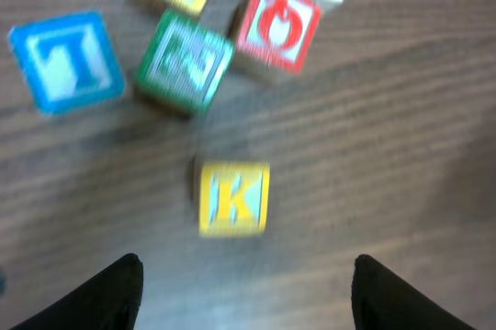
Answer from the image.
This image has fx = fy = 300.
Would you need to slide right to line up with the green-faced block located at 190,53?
no
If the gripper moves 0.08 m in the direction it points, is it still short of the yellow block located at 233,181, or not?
no
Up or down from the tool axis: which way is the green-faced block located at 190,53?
up
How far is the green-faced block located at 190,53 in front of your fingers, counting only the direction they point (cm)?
approximately 5.0 cm
